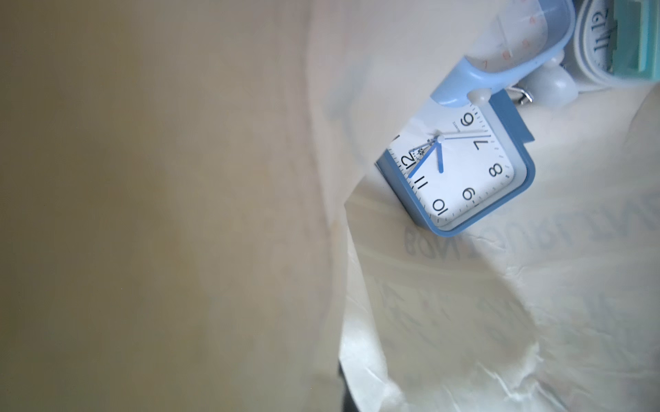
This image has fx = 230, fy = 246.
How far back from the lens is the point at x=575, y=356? 266 mm.
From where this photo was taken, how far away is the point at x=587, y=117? 222 mm.
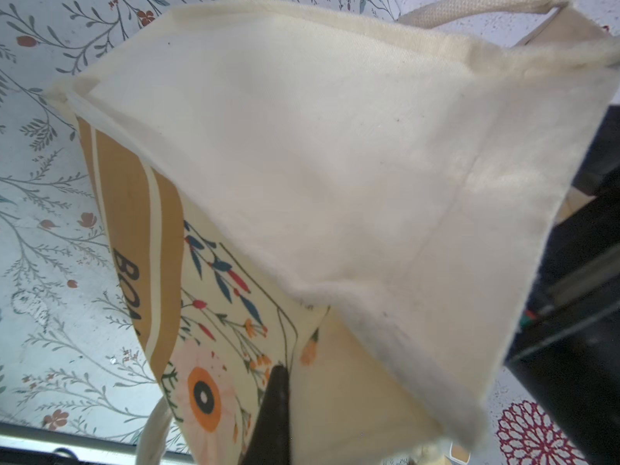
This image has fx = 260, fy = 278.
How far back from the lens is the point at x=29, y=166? 182 mm.
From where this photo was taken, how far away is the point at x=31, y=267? 184 mm.
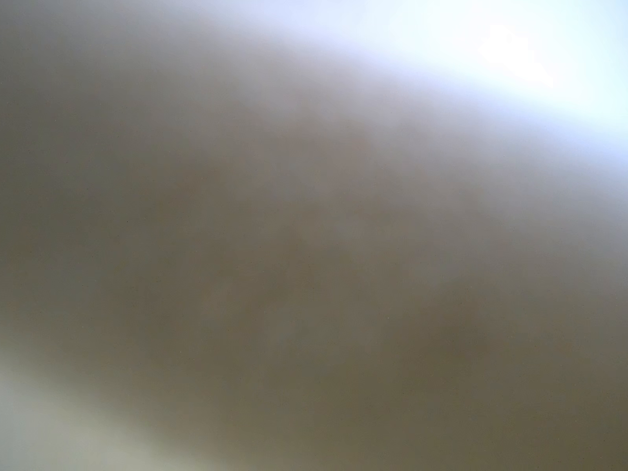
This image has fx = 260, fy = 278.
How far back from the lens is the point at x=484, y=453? 44 mm.
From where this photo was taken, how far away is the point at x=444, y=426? 44 mm.
